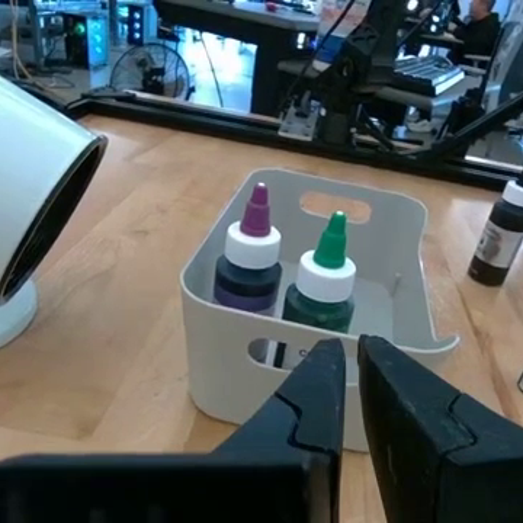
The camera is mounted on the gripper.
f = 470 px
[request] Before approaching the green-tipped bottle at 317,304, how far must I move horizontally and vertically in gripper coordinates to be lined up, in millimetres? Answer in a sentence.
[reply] The in-plane displacement from the gripper axis to the green-tipped bottle at 317,304 amounts to 4 mm left and 38 mm down.
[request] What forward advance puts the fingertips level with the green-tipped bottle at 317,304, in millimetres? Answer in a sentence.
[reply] For the fingertips to be even with the green-tipped bottle at 317,304, the arm must advance 108 mm.
